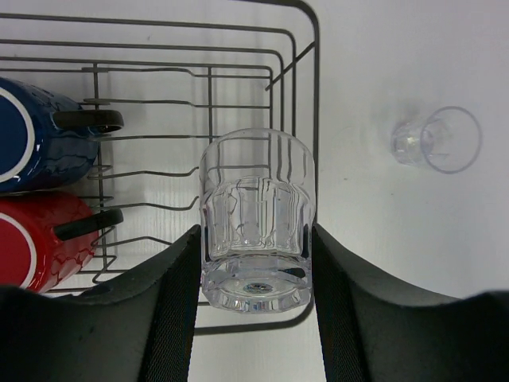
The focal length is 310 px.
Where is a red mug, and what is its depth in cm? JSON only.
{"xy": [48, 228], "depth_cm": 23.0}
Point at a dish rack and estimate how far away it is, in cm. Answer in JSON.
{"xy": [253, 77], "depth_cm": 33.1}
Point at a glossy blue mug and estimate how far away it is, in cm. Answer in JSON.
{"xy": [48, 151], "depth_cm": 22.5}
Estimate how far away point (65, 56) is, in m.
0.310
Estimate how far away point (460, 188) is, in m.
0.371
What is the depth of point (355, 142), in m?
0.353
